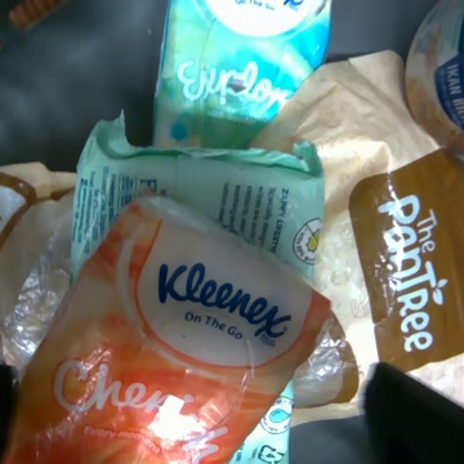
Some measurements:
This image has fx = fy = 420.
### How far is it, along the gripper's heading, from the fingertips to the brown packet at pixel 422,276? I need it in metres.
The fingertips would draw even with the brown packet at pixel 422,276 after a forward move of 0.043 metres.

### What translation, sideways and vertical only, points the jaws at the brown packet at pixel 422,276? I need it in metres.
In the plane at right angles to the fingers, the tool must move to align with the brown packet at pixel 422,276 by 0.077 metres to the right and 0.001 metres up.

### How far must the jaws travel forward to reach the level of the teal packet at pixel 253,187? I need it in metres.
To be level with the teal packet at pixel 253,187, the gripper must still advance 0.031 metres.

### fingers -> the orange packet at pixel 181,337: lateral, vertical, depth? I need it in metres.
Your fingertips get to the orange packet at pixel 181,337 if you move the hand 0.000 metres to the right, 0.019 metres up and 0.007 metres back.

### In this camera frame, is the teal packet at pixel 253,187 above or below where the gripper is pointing, i.e. should it move up or down?
Seen from the hand camera, aiming at the teal packet at pixel 253,187 calls for a shift up.

### how much to nudge the hand left or right for the teal packet at pixel 253,187
I need it in metres.
To be in line with the teal packet at pixel 253,187, the fingertips should slide 0.018 metres to the right.

